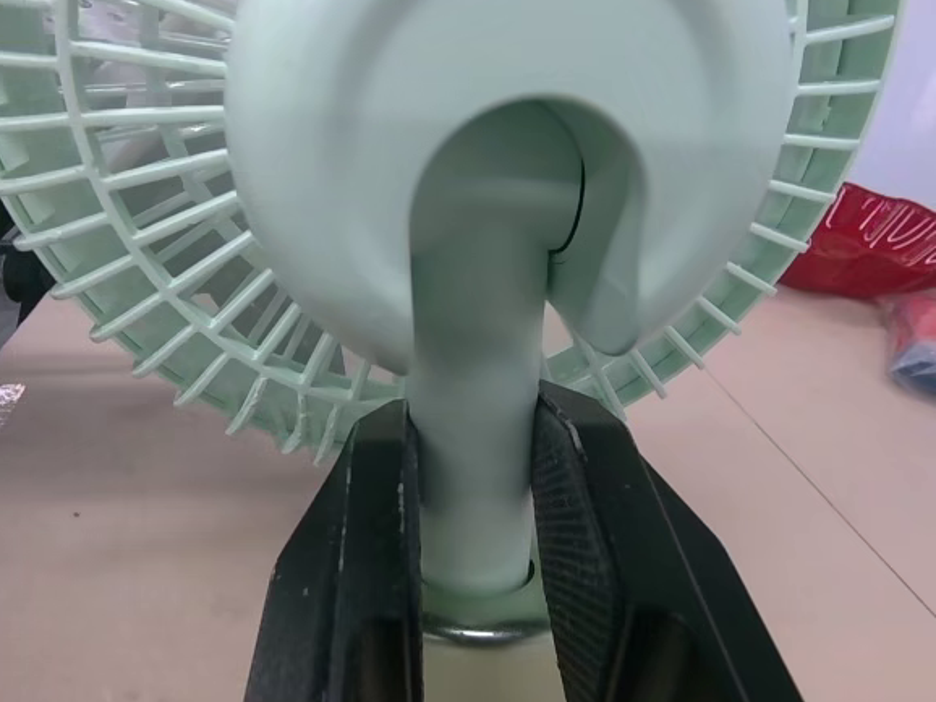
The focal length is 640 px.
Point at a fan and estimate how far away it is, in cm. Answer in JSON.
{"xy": [96, 72], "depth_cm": 8.3}
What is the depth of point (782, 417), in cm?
33.7
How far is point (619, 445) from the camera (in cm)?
7.1
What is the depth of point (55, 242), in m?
0.089
